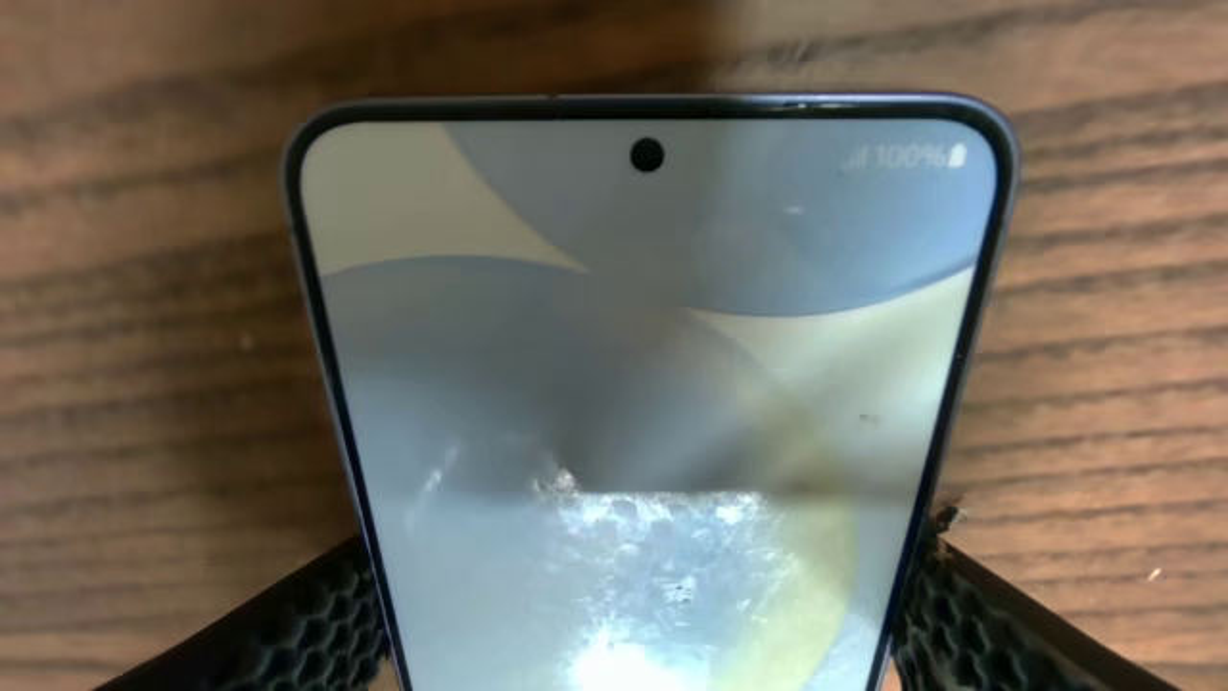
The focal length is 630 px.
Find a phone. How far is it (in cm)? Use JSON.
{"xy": [645, 288], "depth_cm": 6.8}
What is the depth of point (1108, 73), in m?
0.067
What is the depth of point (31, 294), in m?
0.077
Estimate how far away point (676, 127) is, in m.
0.060
